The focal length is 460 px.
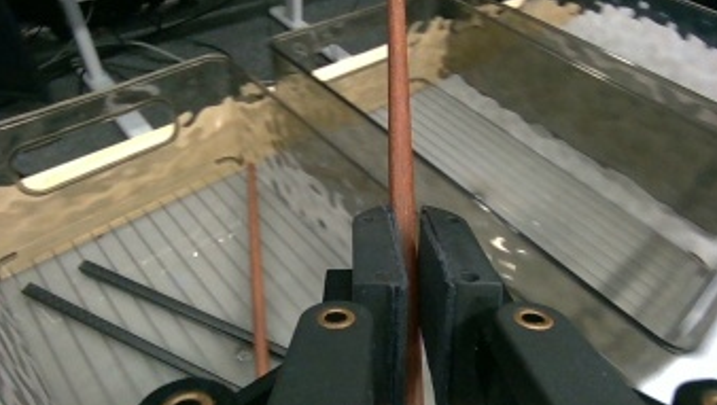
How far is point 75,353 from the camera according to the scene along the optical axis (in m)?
0.214

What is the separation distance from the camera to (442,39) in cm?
37.5

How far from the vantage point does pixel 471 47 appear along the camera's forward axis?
356mm

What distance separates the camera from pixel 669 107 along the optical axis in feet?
0.859

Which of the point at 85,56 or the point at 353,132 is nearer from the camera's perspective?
the point at 353,132

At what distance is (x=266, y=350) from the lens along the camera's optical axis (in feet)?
0.710

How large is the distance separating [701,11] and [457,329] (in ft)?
1.442

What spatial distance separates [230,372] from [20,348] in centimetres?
9.2

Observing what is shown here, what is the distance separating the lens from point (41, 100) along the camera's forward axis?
1.249m

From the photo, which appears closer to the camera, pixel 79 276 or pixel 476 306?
pixel 476 306

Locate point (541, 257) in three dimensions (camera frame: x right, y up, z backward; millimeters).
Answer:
(73, -22, -181)

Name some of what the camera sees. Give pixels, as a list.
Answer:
- reddish-brown wooden chopstick [399,121]

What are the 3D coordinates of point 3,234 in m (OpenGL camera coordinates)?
(-0.183, -0.016, -0.237)

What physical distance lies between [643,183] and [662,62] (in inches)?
7.16

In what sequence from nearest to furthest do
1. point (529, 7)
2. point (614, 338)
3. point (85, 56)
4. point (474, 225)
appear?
point (614, 338)
point (474, 225)
point (529, 7)
point (85, 56)

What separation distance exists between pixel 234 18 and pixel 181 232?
176.9 cm

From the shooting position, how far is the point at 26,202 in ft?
0.782

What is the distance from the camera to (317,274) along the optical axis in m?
0.254
